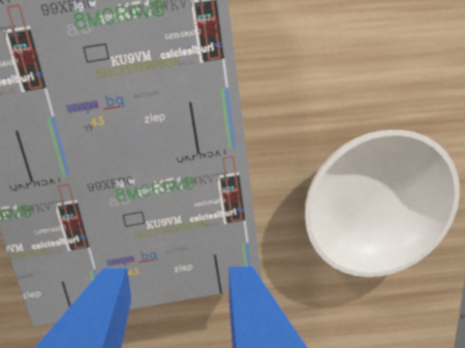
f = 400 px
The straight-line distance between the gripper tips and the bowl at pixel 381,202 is 18 cm.
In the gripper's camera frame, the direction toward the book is up.
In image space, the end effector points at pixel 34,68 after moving up.
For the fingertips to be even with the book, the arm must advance 9 cm.
